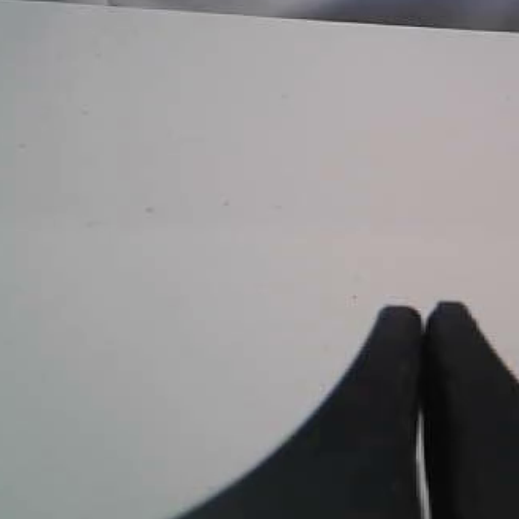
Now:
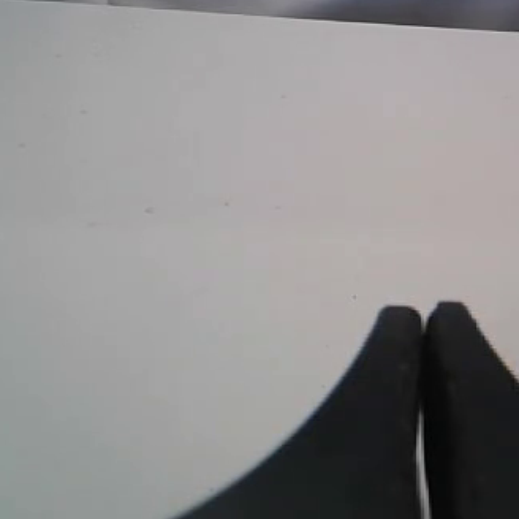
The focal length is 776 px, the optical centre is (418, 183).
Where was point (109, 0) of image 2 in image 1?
[110, 1]
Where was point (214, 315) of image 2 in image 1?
[213, 314]
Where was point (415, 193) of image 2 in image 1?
[414, 193]
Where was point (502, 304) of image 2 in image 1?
[501, 303]
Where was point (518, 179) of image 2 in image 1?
[517, 179]
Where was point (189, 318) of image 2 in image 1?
[188, 317]
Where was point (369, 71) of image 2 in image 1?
[369, 71]
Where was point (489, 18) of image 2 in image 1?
[489, 18]
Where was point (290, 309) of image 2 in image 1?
[289, 308]
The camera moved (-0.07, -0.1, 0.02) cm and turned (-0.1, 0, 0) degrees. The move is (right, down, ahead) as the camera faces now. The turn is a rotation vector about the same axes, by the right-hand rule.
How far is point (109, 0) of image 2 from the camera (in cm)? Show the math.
Match in image 1: (110, 1)
Lens distortion: small
Corrected for the turn = (110, 1) rotated by (0.1, 0, 0) degrees = (110, 0)
Parallax in x = 110 - 109 = 1 px, too small to triangulate
Depth ~ 86.4 cm
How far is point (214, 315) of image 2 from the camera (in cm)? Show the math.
Match in image 1: (213, 314)
Lens distortion: small
Corrected for the turn = (213, 314) rotated by (0.1, 0, 0) degrees = (213, 313)
Parallax in y = 313 - 315 = -2 px, too small to triangulate
Depth ~ 37.7 cm
